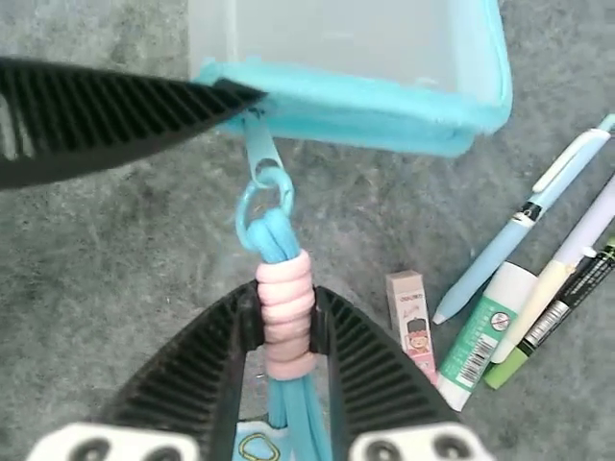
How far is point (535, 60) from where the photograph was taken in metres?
0.251

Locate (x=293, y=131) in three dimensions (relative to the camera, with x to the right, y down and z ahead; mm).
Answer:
(-9, -38, 164)

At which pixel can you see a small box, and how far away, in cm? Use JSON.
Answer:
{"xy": [412, 317], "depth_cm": 22.5}

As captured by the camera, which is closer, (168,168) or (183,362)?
(183,362)

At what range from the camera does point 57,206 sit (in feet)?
0.713

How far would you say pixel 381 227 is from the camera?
0.240m

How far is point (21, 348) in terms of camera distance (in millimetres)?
218

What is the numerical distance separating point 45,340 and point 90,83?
0.174m

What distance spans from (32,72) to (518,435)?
27.9 cm

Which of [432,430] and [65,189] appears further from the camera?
[65,189]

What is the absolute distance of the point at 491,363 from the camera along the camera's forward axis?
0.244 meters

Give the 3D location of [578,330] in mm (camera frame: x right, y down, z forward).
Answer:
(152, 58, 253)

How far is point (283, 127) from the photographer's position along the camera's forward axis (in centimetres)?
16.2

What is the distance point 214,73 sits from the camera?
13.7 centimetres

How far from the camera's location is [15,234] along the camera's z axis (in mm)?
216

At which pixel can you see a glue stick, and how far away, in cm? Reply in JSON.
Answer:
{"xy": [485, 337], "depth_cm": 22.9}

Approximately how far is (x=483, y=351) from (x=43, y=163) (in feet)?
0.704

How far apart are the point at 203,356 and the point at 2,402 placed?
7.41 inches
